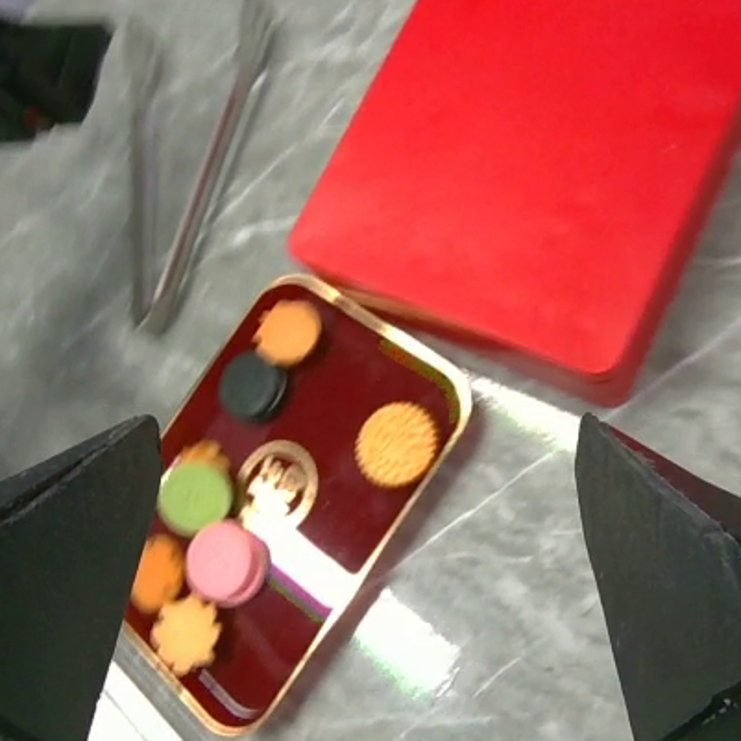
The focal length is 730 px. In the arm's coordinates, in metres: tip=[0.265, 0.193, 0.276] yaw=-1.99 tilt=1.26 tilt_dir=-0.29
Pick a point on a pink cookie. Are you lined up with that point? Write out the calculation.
Pink cookie: pixel (224, 557)
Going straight down, the gripper lands at: (563, 547)
Offset right in the image: about -0.194 m
Offset up in the image: about -0.002 m
Image right, in the arm's axes = (cos(yaw), sin(yaw)) = (cos(-1.99), sin(-1.99)) = (-0.407, -0.913)
Image up, in the arm's axes = (-sin(yaw), cos(yaw)) = (0.913, -0.407)
Move = offset right * image right + offset up * image up = -0.194 * (-0.407, -0.913) + (-0.002) * (0.913, -0.407) = (0.077, 0.178) m
Target = tip + move = (0.265, 0.193) + (0.077, 0.178) = (0.342, 0.371) m
Distance to move = sqrt(0.077^2 + 0.178^2) = 0.194 m
Lined up (within 0.02 m)? 0.194 >= 0.02, so no
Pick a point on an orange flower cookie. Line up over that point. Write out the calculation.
Orange flower cookie: pixel (183, 634)
Going straight down, the gripper lands at: (563, 547)
Offset right in the image: about -0.218 m
Offset up in the image: about -0.046 m
Image right, in the arm's axes = (cos(yaw), sin(yaw)) = (cos(-1.99), sin(-1.99)) = (-0.407, -0.913)
Image up, in the arm's axes = (-sin(yaw), cos(yaw)) = (0.913, -0.407)
Move = offset right * image right + offset up * image up = -0.218 * (-0.407, -0.913) + (-0.046) * (0.913, -0.407) = (0.047, 0.218) m
Target = tip + move = (0.265, 0.193) + (0.047, 0.218) = (0.312, 0.411) m
Distance to move = sqrt(0.047^2 + 0.218^2) = 0.223 m
Lined up before moving (within 0.02 m)? 0.223 >= 0.02, so no
